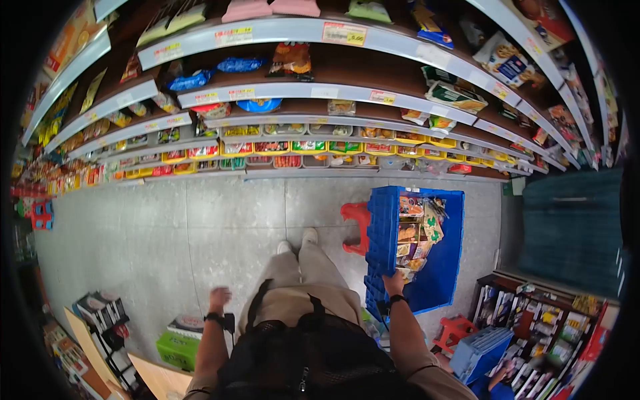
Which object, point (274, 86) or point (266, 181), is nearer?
point (274, 86)

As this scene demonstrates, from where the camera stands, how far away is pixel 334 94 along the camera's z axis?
446 millimetres

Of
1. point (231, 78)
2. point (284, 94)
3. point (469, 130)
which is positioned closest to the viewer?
point (231, 78)

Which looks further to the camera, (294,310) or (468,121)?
(468,121)

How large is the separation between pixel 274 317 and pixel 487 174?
90.23 inches

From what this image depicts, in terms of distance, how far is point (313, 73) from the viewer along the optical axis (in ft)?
1.29

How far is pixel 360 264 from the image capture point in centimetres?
161.0

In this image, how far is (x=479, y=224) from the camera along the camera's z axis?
5.664 ft

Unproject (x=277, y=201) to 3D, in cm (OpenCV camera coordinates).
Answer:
(-33.8, -1.9, 147.2)

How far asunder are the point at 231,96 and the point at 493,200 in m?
2.47

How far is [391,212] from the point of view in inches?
30.67

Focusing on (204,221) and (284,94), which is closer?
(284,94)

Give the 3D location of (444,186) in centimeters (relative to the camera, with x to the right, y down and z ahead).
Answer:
(115.5, -17.5, 173.2)

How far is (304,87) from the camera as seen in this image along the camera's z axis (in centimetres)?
42.4

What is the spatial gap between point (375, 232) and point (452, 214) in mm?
415

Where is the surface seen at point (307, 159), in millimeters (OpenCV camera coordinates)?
(-106, -289, 1313)

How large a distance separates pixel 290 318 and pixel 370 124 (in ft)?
2.02

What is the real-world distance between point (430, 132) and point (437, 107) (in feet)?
0.64

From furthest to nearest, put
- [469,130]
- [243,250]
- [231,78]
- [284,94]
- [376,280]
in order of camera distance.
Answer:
[243,250] → [376,280] → [469,130] → [284,94] → [231,78]

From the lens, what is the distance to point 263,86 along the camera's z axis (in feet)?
1.34

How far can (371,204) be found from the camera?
943 mm

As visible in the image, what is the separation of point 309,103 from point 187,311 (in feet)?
6.61

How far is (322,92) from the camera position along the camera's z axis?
442mm
